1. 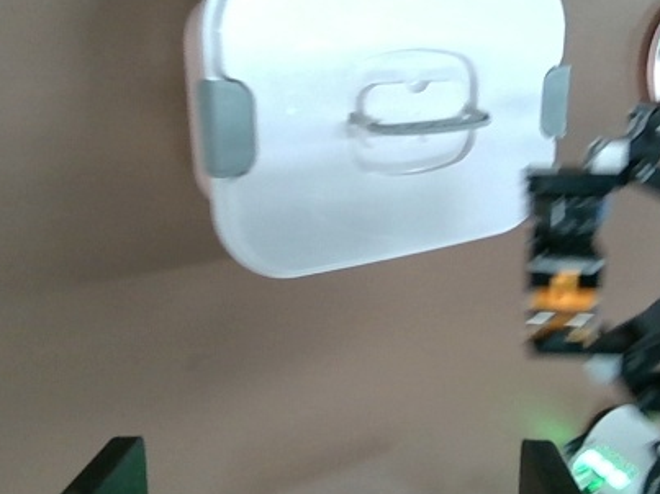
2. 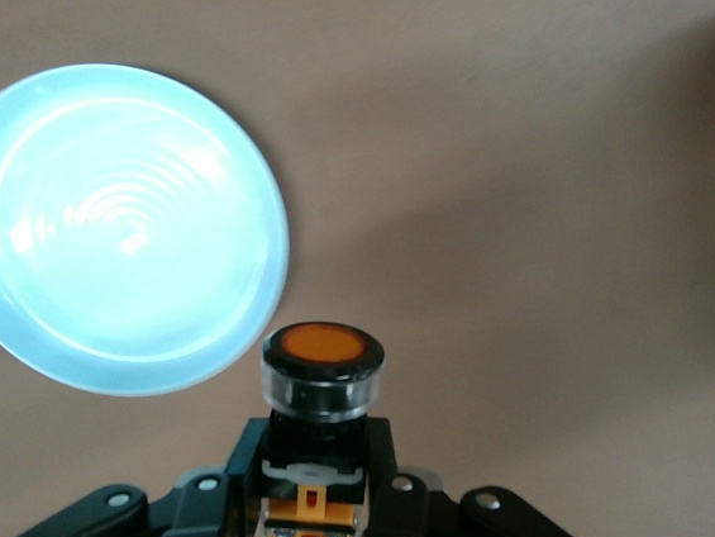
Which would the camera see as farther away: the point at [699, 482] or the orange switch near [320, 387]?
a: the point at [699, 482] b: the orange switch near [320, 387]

a

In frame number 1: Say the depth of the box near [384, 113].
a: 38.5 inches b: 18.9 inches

b

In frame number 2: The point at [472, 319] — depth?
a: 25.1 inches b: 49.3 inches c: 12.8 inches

c

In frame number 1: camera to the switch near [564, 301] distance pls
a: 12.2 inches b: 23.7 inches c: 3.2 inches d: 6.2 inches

a

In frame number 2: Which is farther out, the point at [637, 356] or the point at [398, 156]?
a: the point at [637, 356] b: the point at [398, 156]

a

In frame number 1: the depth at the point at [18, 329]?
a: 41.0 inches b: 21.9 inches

b

